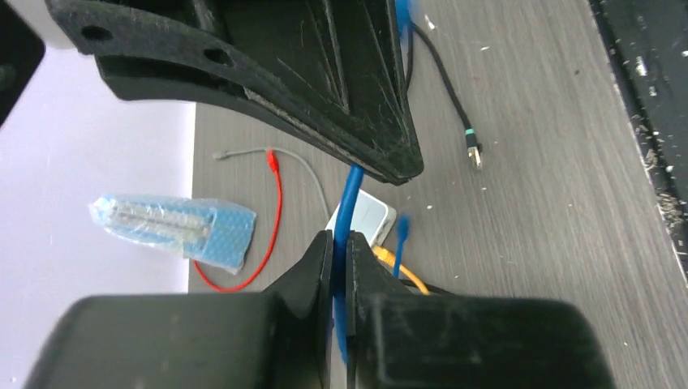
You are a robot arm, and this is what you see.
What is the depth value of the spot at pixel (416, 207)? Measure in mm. In this image, the depth of the spot at pixel (416, 207) is roughly 403 millimetres.
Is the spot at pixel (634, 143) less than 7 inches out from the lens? Nope
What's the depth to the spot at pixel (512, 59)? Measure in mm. The depth of the spot at pixel (512, 59) is 366 millimetres.
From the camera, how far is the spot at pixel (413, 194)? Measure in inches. The distance from the camera to the spot at pixel (413, 194) is 16.1 inches.
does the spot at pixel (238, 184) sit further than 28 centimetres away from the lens Yep
